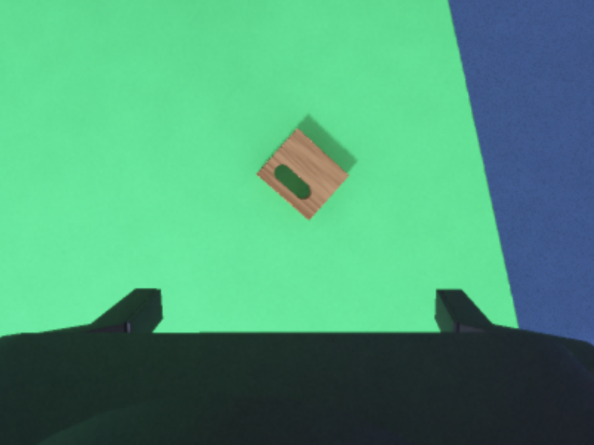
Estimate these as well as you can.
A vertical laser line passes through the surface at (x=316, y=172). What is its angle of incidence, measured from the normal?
About 0°
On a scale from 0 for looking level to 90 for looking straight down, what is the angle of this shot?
About 81°
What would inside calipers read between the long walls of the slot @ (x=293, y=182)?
About 14mm
